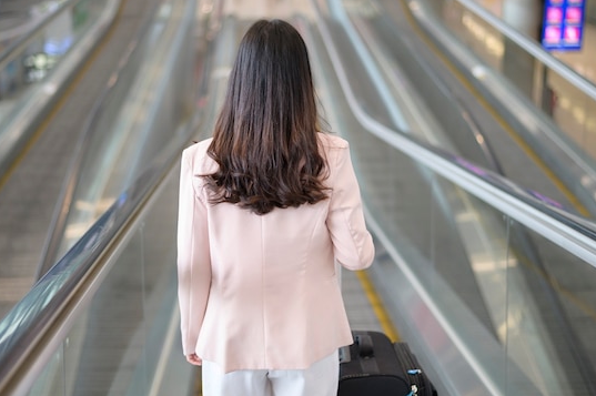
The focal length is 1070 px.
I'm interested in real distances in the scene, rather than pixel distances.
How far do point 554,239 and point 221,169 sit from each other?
1355 mm

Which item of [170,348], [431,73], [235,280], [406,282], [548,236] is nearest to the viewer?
[235,280]

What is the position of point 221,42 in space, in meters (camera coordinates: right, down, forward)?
(-1.09, -2.21, 15.10)

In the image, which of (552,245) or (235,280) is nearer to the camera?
(235,280)

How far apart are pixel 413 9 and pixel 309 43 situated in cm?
162

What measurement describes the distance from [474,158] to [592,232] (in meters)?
6.01

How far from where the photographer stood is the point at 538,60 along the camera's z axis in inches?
367

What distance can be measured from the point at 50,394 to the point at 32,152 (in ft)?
26.0

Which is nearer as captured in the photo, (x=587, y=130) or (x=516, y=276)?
(x=516, y=276)

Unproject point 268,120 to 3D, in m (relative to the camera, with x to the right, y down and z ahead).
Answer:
(-0.07, -0.19, 2.56)

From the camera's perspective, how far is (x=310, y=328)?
2672mm

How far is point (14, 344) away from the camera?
2100mm

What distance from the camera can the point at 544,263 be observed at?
380cm

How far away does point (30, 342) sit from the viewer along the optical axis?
219 cm

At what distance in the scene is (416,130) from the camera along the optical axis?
33.8 feet

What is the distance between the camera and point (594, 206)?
777 cm

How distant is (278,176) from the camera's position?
2.56 metres

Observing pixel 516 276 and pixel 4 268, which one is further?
pixel 4 268

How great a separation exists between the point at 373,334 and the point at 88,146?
5.65 meters

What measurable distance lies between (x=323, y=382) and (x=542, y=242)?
1338 mm

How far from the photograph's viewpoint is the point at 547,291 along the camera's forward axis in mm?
3844

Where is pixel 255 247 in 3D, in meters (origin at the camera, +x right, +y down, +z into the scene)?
(-0.10, 0.12, 2.61)

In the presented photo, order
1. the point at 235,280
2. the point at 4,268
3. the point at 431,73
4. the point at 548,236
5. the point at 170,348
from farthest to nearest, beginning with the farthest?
the point at 431,73
the point at 4,268
the point at 170,348
the point at 548,236
the point at 235,280
